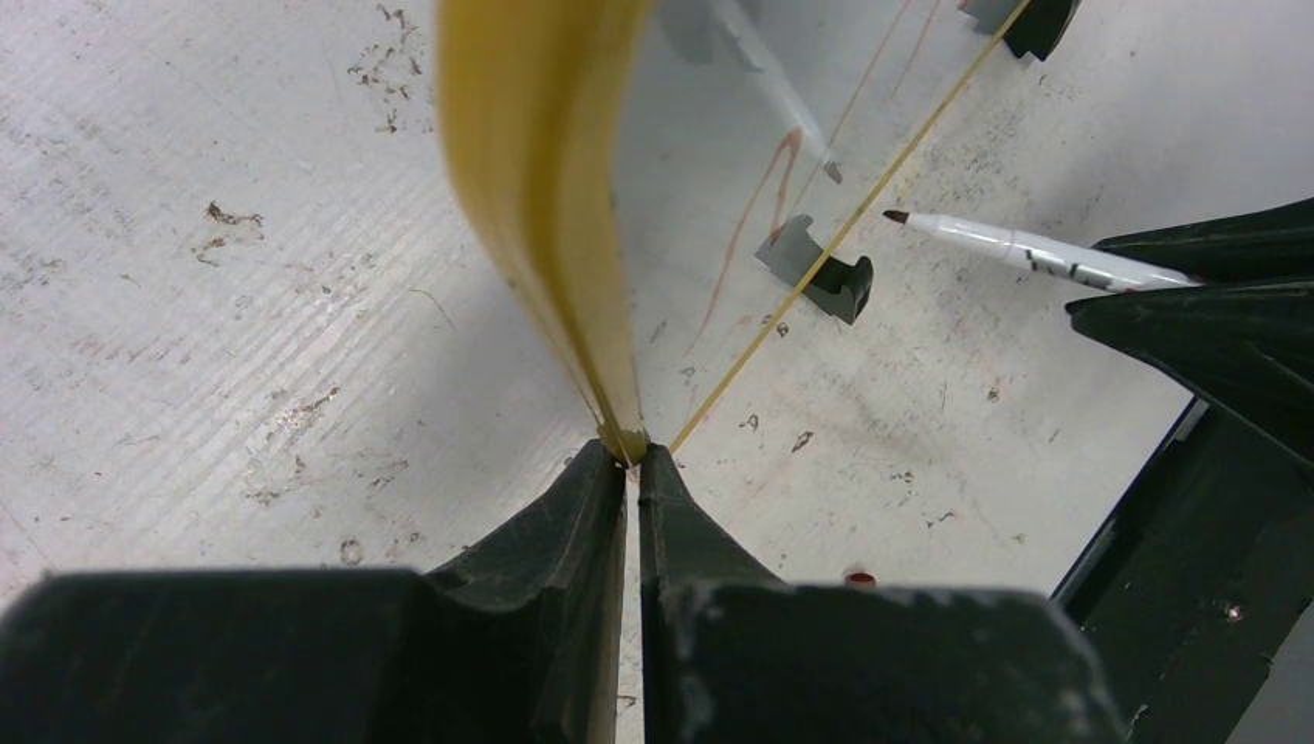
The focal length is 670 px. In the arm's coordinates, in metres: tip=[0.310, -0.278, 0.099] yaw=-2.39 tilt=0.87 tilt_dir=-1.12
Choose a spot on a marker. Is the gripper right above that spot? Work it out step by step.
Marker: pixel (1088, 267)
Where the gripper would land: (558, 413)
Offset right in the image ~ 0.132 m
Offset up in the image ~ 0.046 m
Image right, in the arm's axes = (cos(yaw), sin(yaw)) = (cos(-2.39), sin(-2.39)) = (-0.731, -0.683)
Image up, in the arm's axes = (-sin(yaw), cos(yaw)) = (0.683, -0.731)
Move = offset right * image right + offset up * image up = 0.132 * (-0.731, -0.683) + 0.046 * (0.683, -0.731) = (-0.065, -0.124) m
New position = tip + move = (0.310, -0.278) + (-0.065, -0.124) = (0.245, -0.402) m
Length of the move = sqrt((-0.065)**2 + (-0.124)**2) = 0.140 m
Lined up (within 0.02 m)? 0.140 >= 0.02, so no
